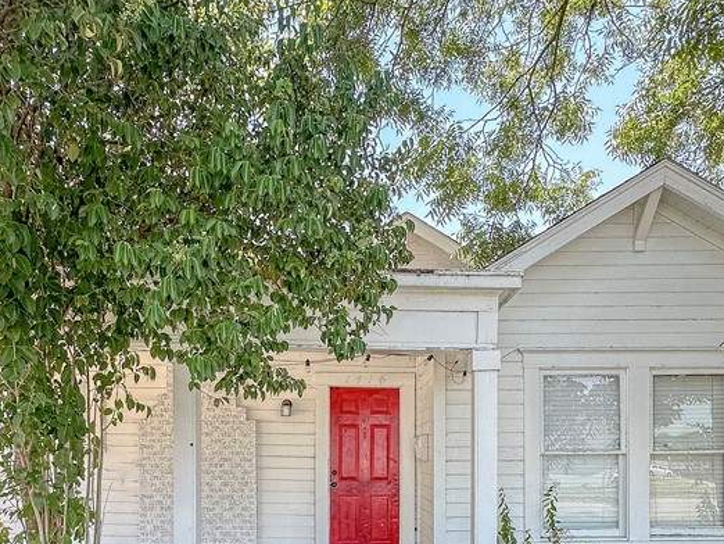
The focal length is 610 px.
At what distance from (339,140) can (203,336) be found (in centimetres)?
140

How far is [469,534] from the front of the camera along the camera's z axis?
5.78 m

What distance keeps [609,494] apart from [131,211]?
5128mm

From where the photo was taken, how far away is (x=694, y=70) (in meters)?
7.39

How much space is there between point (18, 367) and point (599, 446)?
5.15 metres

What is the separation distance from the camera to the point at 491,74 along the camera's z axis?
8064 millimetres

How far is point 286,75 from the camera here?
142 inches

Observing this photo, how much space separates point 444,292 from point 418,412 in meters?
2.60

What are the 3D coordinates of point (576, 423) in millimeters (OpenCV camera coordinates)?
(2151, 1545, 5951)

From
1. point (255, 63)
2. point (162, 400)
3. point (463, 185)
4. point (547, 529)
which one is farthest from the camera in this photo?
point (463, 185)

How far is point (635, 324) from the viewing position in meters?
6.02

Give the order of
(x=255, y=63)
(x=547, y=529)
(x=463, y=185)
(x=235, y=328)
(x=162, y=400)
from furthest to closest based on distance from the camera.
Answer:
1. (x=463, y=185)
2. (x=162, y=400)
3. (x=547, y=529)
4. (x=255, y=63)
5. (x=235, y=328)

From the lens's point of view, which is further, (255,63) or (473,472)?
(473,472)

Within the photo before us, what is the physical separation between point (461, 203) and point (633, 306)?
10.5 feet

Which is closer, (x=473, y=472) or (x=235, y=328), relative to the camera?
(x=235, y=328)

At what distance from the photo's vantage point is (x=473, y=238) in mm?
8734

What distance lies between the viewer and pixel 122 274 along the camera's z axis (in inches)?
127

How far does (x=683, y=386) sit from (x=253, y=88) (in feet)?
16.3

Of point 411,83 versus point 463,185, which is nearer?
point 411,83

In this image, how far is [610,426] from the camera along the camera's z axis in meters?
5.94

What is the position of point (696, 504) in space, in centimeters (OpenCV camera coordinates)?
(334, 233, 582)

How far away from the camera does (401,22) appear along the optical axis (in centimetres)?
660

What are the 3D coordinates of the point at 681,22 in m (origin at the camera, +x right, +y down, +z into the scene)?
(3.42, -2.61, 6.93)
